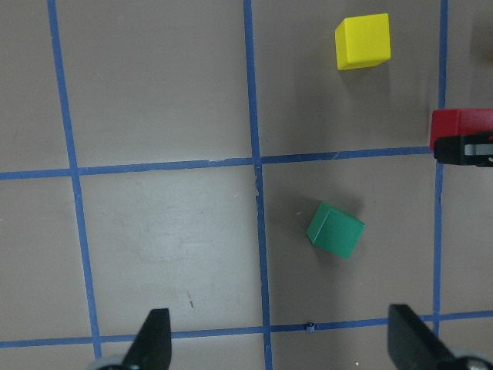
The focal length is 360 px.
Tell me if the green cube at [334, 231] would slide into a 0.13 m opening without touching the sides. Yes.
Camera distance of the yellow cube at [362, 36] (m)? Roughly 0.402 m.
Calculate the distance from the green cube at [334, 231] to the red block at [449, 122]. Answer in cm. Roughly 17.6 cm.
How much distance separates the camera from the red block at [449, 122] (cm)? Roughly 39.2 cm.
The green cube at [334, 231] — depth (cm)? Roughly 43.4 cm.
